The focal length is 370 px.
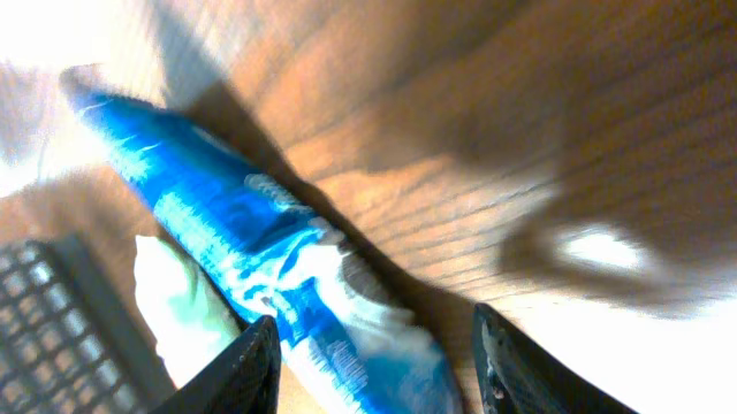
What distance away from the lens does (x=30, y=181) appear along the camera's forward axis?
21.44 inches

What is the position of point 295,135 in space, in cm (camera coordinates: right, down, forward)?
(-2.5, -2.5, 13.3)

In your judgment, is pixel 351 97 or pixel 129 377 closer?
pixel 351 97

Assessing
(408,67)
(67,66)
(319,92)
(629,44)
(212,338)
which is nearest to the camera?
(629,44)

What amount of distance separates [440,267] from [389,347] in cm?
3.0

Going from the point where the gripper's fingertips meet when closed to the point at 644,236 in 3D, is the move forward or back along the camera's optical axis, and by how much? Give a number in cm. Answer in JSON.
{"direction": "back", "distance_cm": 1.8}

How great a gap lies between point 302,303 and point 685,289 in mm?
98

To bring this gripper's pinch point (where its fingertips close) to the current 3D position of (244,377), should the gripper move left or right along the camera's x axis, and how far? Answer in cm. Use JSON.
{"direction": "left", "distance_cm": 2.2}

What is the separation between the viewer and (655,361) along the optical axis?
0.086 meters

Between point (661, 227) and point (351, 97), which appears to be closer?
point (661, 227)

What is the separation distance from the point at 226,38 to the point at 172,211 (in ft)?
0.217

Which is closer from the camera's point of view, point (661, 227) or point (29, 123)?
point (661, 227)

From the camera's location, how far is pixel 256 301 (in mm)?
125

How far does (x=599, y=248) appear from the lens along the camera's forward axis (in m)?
0.084

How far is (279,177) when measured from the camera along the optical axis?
15.0cm

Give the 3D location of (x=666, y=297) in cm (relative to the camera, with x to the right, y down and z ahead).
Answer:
(6.4, 2.0, 7.9)

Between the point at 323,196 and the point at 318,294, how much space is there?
0.036 m

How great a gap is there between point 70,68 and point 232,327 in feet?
0.670

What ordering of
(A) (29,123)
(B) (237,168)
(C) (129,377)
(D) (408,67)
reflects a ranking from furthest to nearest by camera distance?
1. (C) (129,377)
2. (A) (29,123)
3. (B) (237,168)
4. (D) (408,67)

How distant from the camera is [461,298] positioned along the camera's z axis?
0.379ft

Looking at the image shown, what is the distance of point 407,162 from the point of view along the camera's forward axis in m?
0.107

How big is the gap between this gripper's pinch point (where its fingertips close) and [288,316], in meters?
0.035

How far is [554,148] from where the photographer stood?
0.081 m

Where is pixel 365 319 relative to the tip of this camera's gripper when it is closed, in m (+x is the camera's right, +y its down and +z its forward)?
(0.000, 0.001, 0.023)

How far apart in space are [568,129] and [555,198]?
1.6 cm

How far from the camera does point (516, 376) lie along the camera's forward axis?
64 millimetres

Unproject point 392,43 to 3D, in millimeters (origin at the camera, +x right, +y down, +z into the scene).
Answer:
(7, -41, 95)
